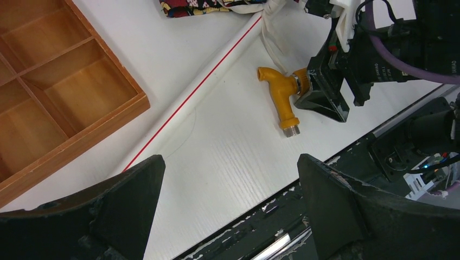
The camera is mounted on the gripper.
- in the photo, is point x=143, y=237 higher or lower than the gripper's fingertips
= Lower
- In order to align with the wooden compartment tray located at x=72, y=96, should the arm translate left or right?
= left
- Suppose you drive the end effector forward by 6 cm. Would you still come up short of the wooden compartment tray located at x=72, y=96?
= Yes
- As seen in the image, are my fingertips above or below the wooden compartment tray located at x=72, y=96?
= Below
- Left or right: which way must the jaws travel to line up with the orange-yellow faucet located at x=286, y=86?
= right
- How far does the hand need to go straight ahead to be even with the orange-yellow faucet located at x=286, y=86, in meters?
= 0.176
